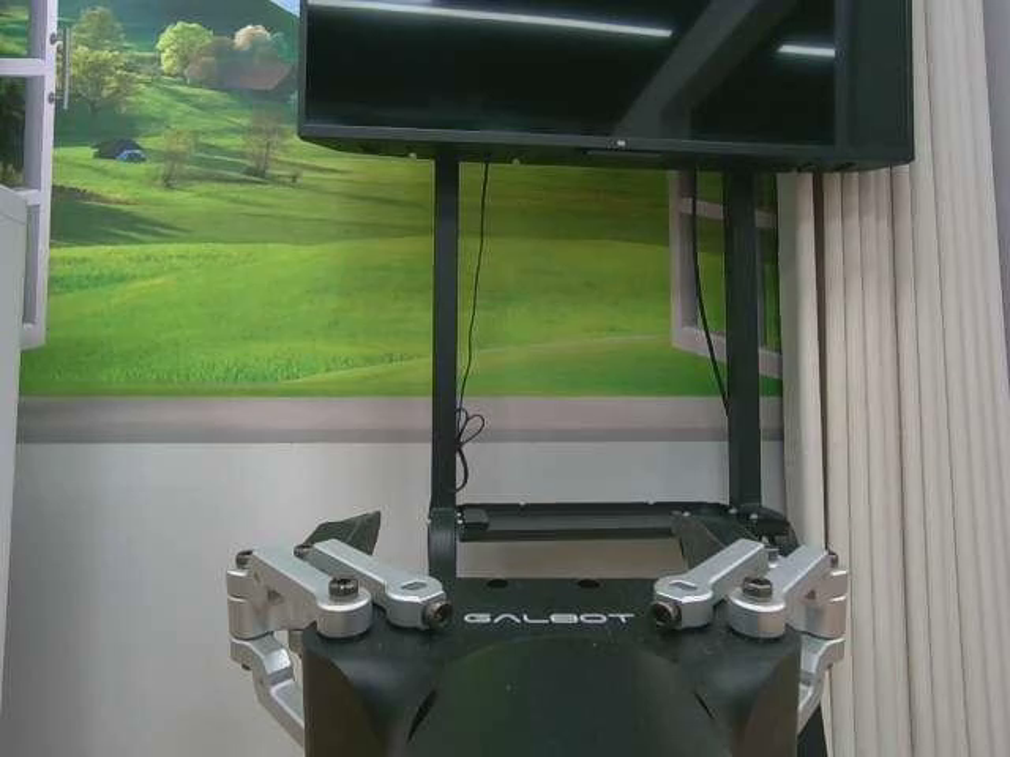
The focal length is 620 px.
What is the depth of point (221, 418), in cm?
112.7
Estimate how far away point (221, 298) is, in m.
1.136
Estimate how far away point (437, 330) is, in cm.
101.5
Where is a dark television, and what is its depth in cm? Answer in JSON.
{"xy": [654, 82], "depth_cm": 94.0}
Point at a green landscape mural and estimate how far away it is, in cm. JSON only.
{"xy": [237, 259], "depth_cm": 114.1}
